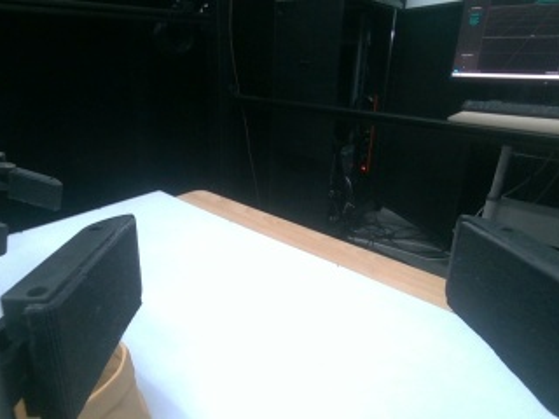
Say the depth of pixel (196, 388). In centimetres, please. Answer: About 30.8cm
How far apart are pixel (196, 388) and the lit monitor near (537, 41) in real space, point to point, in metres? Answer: About 1.545m
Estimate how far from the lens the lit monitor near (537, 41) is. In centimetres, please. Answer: About 132.3cm
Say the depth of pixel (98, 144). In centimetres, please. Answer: About 125.8cm
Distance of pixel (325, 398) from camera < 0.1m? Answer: No
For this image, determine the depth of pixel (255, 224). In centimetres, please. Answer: About 64.4cm
